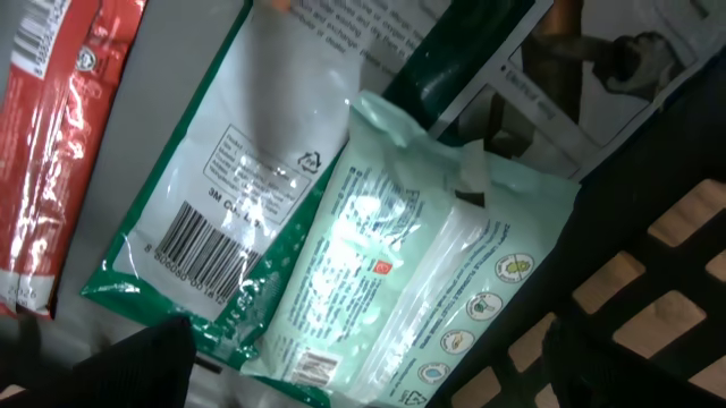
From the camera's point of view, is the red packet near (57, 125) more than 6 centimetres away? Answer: Yes
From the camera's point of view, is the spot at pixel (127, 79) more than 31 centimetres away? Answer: No
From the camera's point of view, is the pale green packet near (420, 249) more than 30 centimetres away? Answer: No
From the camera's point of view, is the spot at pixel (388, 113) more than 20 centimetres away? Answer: No
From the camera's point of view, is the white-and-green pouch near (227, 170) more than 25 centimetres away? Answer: No
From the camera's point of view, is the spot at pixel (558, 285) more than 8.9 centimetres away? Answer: Yes
